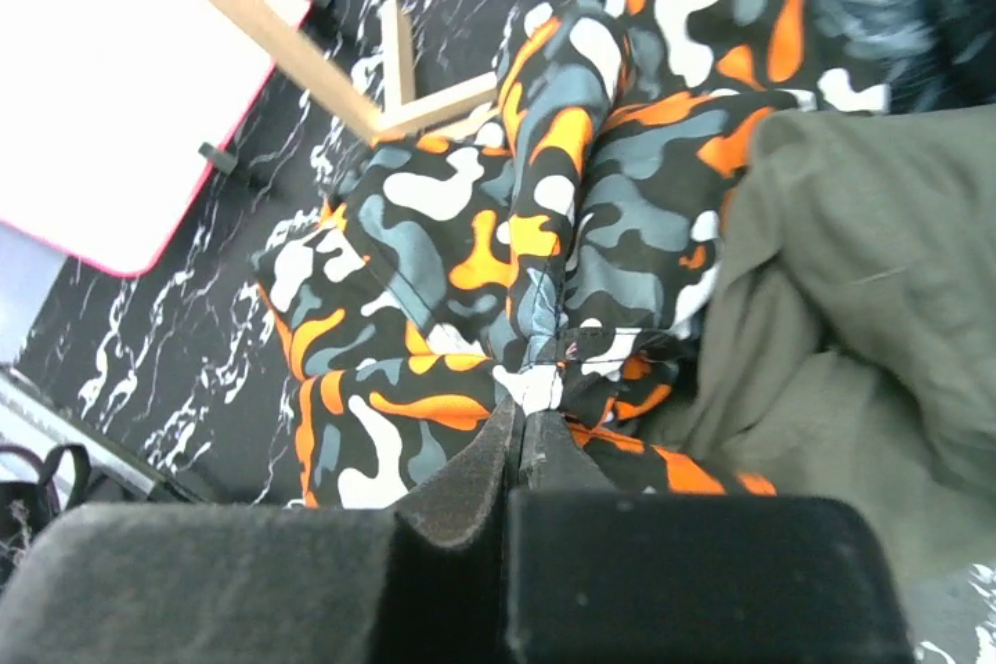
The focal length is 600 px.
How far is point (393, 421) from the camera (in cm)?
23.7
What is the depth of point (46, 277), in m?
0.571
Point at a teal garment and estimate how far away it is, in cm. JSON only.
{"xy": [921, 370], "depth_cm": 22.8}
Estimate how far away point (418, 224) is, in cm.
26.8
